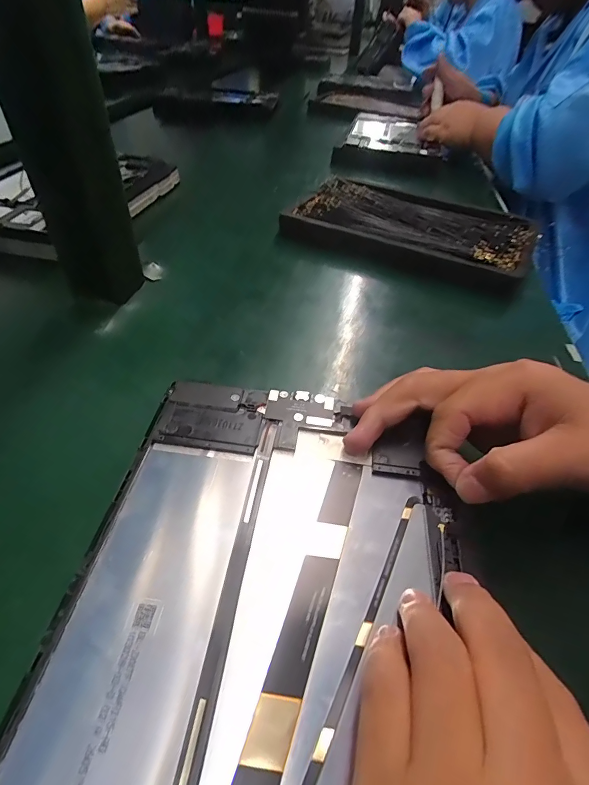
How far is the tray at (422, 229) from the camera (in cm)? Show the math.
Endpoints: (281, 213), (527, 274)
Real size ≈ 27.1 cm
Size in pixels = √((527 - 281)² + (274 - 213)²) = 253 px
Focal length ≈ 390 px
Depth = focal length · real size / size in pixels = 390 · 27.1 / 253 = 41.8 cm
